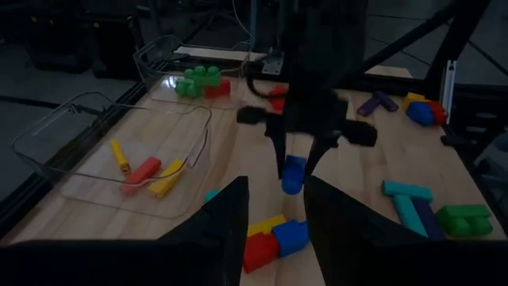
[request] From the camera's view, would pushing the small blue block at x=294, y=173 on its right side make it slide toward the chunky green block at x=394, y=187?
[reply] No.
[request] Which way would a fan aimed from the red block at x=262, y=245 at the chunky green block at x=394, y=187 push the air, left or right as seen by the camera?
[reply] Right.
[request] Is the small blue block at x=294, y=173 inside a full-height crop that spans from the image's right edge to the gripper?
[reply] Yes.
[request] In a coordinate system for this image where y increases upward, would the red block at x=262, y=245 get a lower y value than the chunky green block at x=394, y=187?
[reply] Yes.
